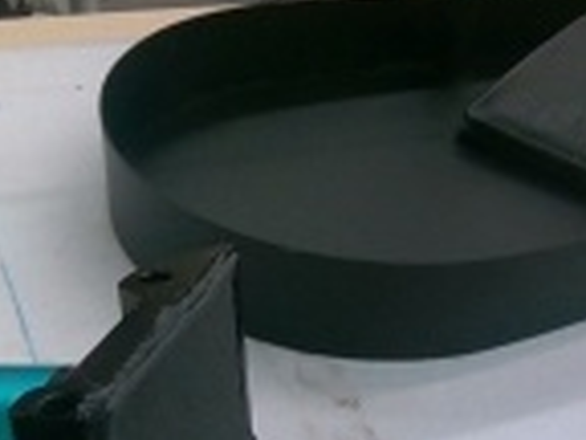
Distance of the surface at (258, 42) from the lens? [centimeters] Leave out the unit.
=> 32.4
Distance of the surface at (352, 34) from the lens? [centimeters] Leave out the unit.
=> 33.7
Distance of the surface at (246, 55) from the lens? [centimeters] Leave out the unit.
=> 32.5
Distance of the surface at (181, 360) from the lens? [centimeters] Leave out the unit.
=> 8.9
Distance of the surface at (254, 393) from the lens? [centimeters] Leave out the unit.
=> 21.1
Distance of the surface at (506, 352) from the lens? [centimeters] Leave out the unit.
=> 22.5
